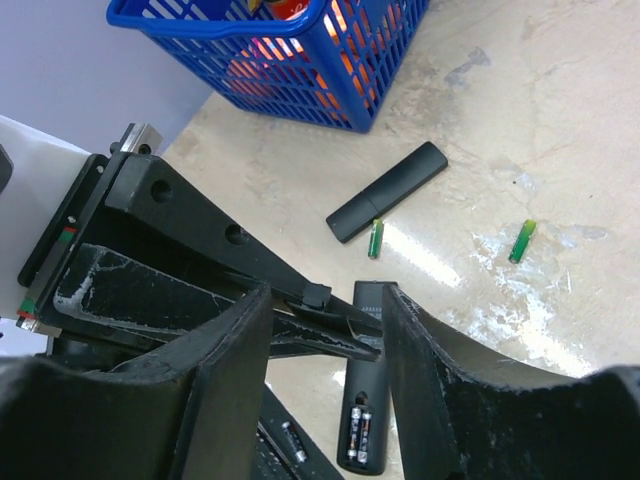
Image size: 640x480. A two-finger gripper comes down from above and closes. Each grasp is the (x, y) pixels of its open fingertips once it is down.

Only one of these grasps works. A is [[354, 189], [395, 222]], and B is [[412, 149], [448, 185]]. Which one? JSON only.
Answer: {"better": "A", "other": "off_balance"}

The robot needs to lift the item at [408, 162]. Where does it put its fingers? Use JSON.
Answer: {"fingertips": [[372, 177], [400, 212]]}

